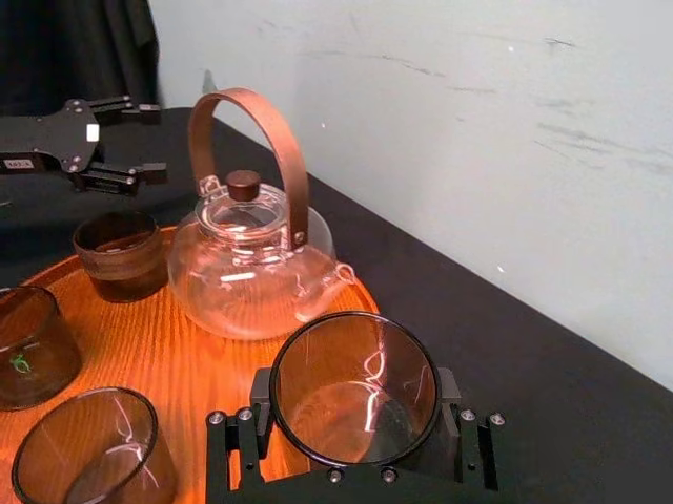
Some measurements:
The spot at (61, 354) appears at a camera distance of 29.2 cm.
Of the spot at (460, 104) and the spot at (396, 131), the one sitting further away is the spot at (396, 131).
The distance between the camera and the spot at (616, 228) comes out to 31.5 cm.
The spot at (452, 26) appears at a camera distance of 36.0 cm.
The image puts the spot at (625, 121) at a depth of 28.3 cm.
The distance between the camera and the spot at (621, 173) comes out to 29.7 cm.
